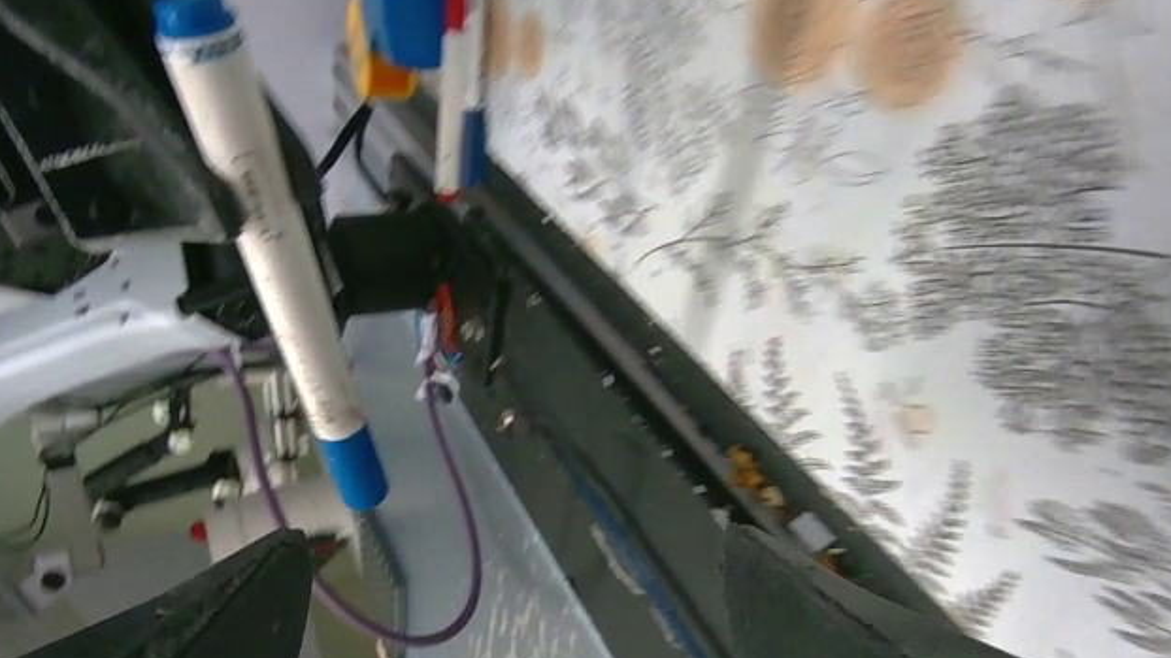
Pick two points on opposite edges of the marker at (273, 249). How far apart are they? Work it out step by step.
Physical span ≈ 1.5 cm
Opposite edges: (244, 261), (308, 237)
Apparent span = √((308 - 244)² + (261 - 237)²) = 68 px
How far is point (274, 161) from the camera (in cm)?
16.8
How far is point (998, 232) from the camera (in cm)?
18.0
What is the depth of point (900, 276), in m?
0.206
